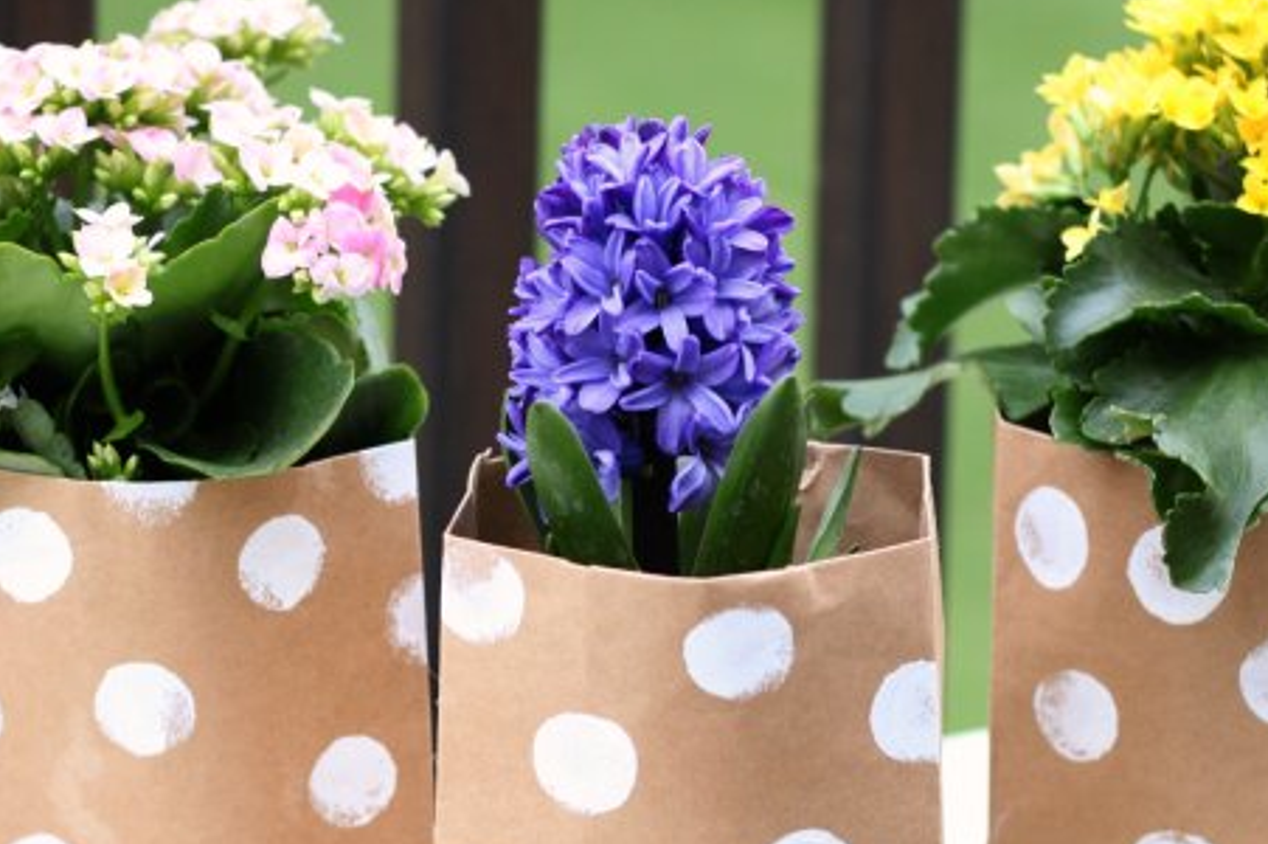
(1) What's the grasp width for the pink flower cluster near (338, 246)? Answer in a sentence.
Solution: The real width of the pink flower cluster near (338, 246) is roughly 3.7 cm.
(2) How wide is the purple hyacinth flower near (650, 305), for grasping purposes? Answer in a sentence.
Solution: To grasp the purple hyacinth flower near (650, 305), the gripper must open about 7.5 cm.
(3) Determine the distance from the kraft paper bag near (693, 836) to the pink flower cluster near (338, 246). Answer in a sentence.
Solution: The real-world distance between the kraft paper bag near (693, 836) and the pink flower cluster near (338, 246) is approximately 18.7 cm.
